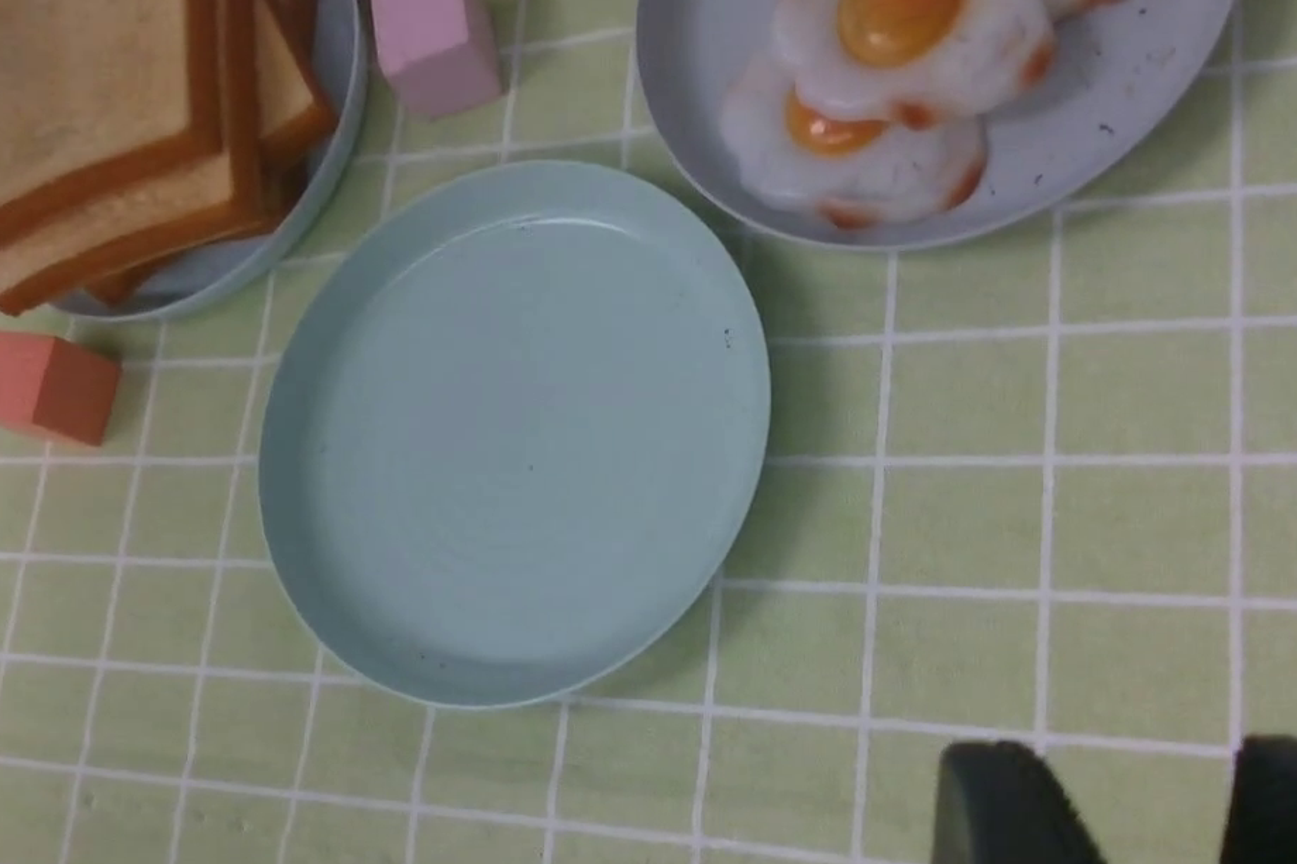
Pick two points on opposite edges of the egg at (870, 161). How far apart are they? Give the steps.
True size ≈ 8.8 cm
Opposite edges: (720, 115), (970, 193)
Size in pixels = sqrt((970 - 720)^2 + (193 - 115)^2) = 262 px
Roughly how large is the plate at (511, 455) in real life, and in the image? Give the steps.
True size ≈ 18.5 cm
Opposite edges: (345, 661), (684, 209)
Size in pixels = sqrt((684 - 345)^2 + (661 - 209)^2) = 565 px
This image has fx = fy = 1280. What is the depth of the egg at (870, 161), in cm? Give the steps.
Distance = focal length * true size / size in pixels = 1280 * 8.8 / 262 = 43.0 cm
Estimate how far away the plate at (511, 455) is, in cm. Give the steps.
Distance = focal length * true size / size in pixels = 1280 * 18.5 / 565 = 41.9 cm
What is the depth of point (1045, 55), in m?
0.373
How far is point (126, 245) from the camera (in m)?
0.457
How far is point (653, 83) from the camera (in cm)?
42.6
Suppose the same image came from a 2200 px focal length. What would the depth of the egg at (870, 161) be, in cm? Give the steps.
Distance = focal length * true size / size in pixels = 2200 * 8.8 / 262 = 73.9 cm
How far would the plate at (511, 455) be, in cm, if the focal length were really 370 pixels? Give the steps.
Distance = focal length * true size / size in pixels = 370 * 18.5 / 565 = 12.1 cm
